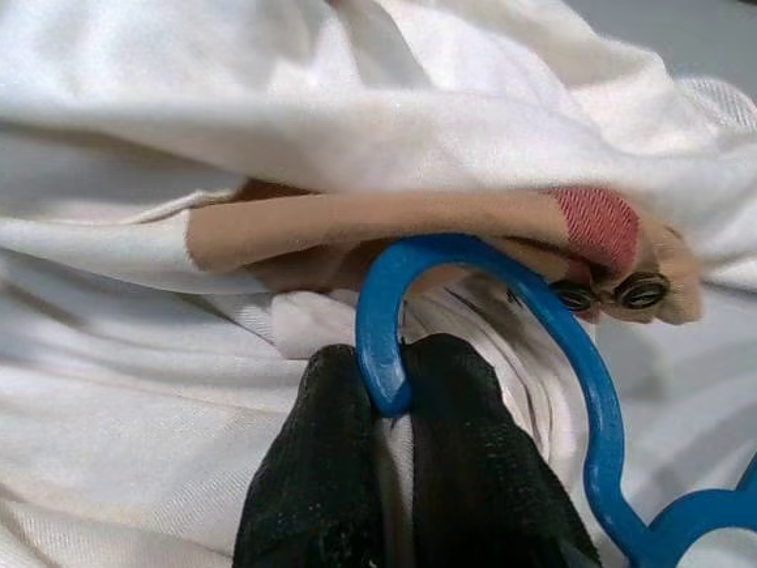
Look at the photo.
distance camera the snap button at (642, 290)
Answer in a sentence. Looking through the camera, the snap button at (642, 290) is about 105 mm away.
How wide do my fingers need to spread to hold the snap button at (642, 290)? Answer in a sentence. For the snap button at (642, 290), the width is 10 mm.
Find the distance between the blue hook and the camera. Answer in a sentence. The range from the camera to the blue hook is 92 mm.
